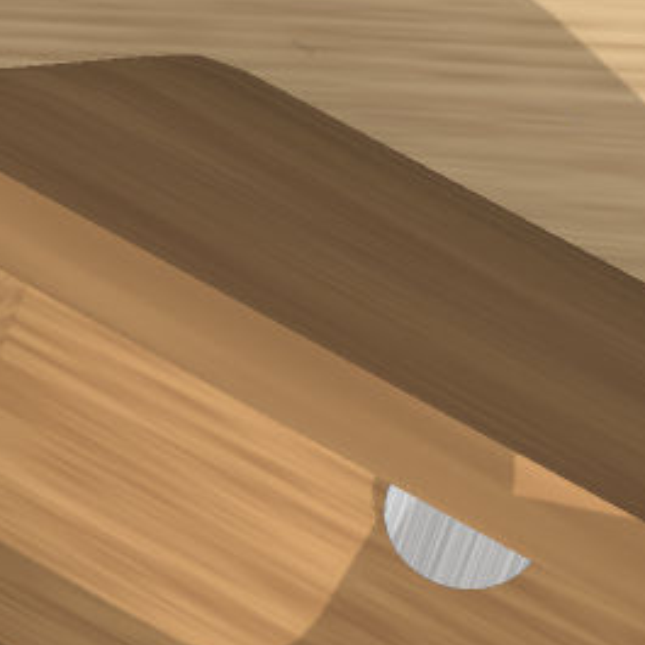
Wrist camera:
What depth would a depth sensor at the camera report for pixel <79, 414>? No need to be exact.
14 centimetres
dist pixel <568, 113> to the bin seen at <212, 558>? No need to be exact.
7 centimetres
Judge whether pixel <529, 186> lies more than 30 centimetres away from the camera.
no
